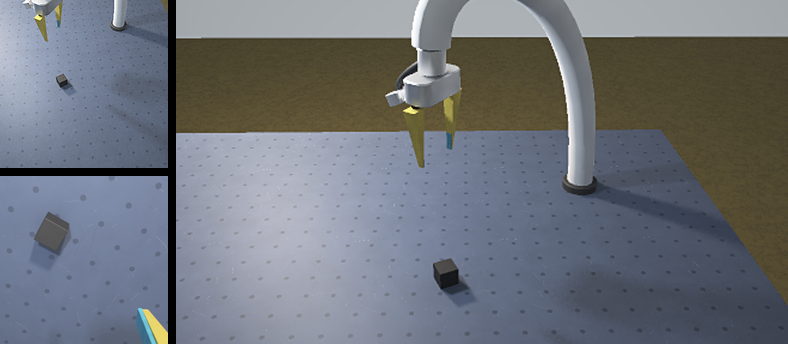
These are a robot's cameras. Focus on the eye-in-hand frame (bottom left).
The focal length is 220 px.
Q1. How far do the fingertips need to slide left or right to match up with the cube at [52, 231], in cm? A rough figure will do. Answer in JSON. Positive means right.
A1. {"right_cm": -3}

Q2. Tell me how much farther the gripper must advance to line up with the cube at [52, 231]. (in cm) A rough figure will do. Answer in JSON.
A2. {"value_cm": 22}

